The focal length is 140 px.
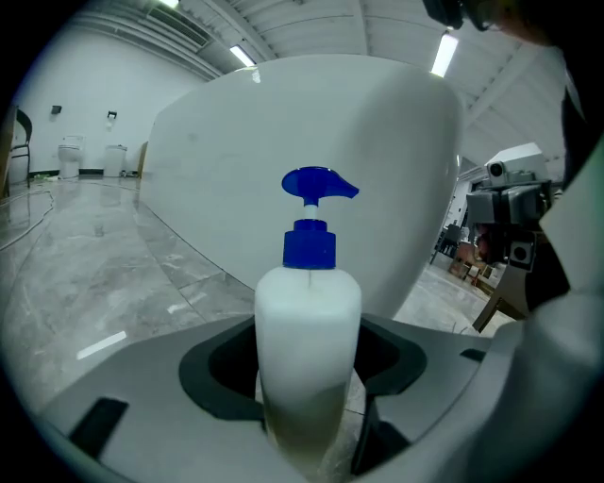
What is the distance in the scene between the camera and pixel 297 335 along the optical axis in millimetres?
55

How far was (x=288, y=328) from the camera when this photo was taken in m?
0.06

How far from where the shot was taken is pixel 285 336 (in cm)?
5.5

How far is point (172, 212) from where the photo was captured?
1.442 feet

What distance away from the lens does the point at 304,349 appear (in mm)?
55
